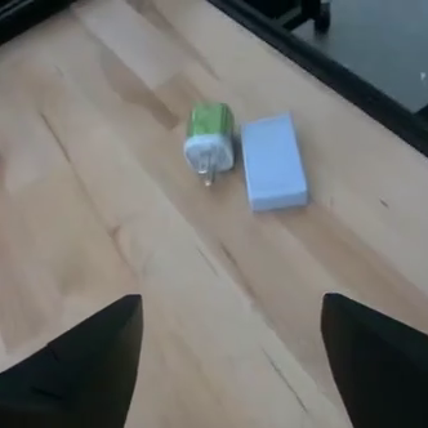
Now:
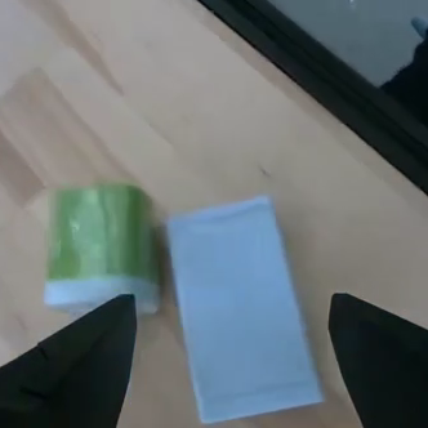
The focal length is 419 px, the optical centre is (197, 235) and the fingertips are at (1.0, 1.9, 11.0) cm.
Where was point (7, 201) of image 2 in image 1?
[162, 128]
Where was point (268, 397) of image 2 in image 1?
[281, 187]
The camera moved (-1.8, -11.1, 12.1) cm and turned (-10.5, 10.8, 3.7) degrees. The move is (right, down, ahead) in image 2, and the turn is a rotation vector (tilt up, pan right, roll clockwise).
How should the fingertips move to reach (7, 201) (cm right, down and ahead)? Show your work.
Match in image 1: (162, 128)
Lens distortion: small
Without the rotation = (162, 128) rotated by (10.5, -10.8, -3.7) degrees = (64, 41)
Shift in y = 41 - 201 = -160 px
Pixels from centre = 41 - 235 = -194 px
Depth = (focal length * move down - pixels from centre * move ahead) / shift = (419 * (-11.1) - (-194) * 12.1) / (-160) = (-4650.9 - (-2347.4)) / (-160) = -2303.5 / (-160) = 14.4 cm
Right of the camera = (x - centre x) * depth / focal length = (7 - 197) * 14.4 / 419 = -6.5 cm
Down from the camera = (y - centre y) * depth / focal length = (201 - 235) * 14.4 / 419 = -1.2 cm
Offset = (right, down, depth) - fingertips = (-6.5, -1.2, 14.4) - (1.0, 1.9, 11.0) = (-7.5, -3.1, 3.4) cm
Between the fingers? no
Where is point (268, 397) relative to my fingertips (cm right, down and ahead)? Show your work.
Match in image 1: (281, 187)
Lens distortion: small
Without the rotation = (281, 187) rotated by (10.5, -10.8, -3.7) degrees = (197, 105)
Shift in y = 105 - 397 = -292 px
Pixels from centre = 105 - 235 = -130 px
Depth = (focal length * move down - pixels from centre * move ahead) / shift = (419 * (-11.1) - (-130) * 12.1) / (-292) = (-4650.9 - (-1573)) / (-292) = -3077.9 / (-292) = 10.5 cm
Right of the camera = (x - centre x) * depth / focal length = (268 - 197) * 10.5 / 419 = 1.8 cm
Down from the camera = (y - centre y) * depth / focal length = (397 - 235) * 10.5 / 419 = 4.1 cm
Offset = (right, down, depth) - fingertips = (1.8, 4.1, 10.5) - (1.0, 1.9, 11.0) = (0.8, 2.2, -0.5) cm
Between the fingers? no
